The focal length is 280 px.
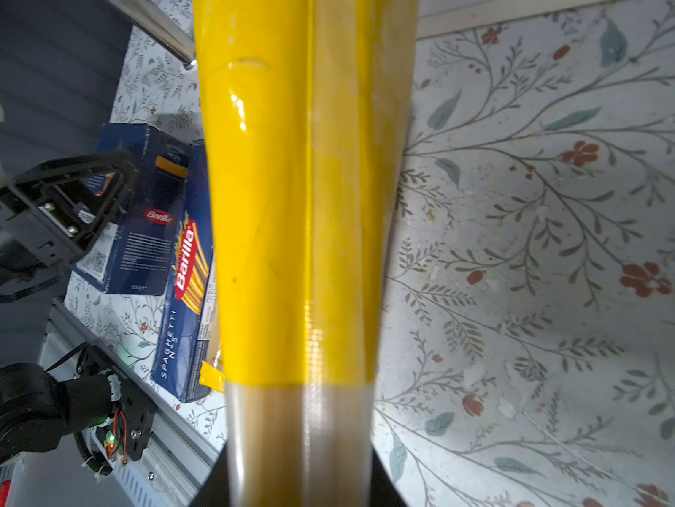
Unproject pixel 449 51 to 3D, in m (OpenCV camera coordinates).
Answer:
(0.088, -0.153, 0.240)

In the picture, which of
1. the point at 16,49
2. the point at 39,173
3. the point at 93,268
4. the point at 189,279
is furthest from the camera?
the point at 16,49

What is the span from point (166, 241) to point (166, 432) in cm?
22.2

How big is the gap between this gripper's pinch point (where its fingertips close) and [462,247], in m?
0.17

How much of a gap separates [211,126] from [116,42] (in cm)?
74.9

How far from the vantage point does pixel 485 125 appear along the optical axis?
0.22 metres

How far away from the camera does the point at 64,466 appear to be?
41.4cm

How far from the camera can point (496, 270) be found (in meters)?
0.21

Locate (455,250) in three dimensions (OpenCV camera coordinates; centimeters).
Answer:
(8.4, -0.2, 22.1)

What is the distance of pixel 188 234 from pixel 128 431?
0.27m

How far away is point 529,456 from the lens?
0.626ft

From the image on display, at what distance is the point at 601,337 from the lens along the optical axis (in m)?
0.18

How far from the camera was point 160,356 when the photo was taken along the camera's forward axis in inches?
11.50

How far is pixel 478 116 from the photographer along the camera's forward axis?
0.740ft

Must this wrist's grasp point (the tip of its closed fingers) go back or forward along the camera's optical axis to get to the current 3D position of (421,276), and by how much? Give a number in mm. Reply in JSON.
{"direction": "forward", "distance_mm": 134}

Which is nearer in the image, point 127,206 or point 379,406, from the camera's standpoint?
point 379,406

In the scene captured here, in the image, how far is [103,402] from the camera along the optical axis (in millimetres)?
344

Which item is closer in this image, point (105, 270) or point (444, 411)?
point (444, 411)

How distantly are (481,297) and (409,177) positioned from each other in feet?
0.33

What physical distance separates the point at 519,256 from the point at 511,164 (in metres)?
0.06

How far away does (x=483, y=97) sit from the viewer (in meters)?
0.23

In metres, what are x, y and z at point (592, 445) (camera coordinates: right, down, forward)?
(0.139, 0.100, 0.181)

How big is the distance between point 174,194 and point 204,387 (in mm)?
222

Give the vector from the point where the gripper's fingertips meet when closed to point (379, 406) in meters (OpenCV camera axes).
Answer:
(0.045, 0.063, 0.134)

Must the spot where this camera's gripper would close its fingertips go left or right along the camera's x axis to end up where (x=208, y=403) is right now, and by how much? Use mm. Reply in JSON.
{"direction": "left", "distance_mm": 131}

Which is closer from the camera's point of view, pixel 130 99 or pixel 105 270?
pixel 105 270

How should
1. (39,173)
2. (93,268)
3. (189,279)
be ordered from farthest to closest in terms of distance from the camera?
1. (93,268)
2. (189,279)
3. (39,173)
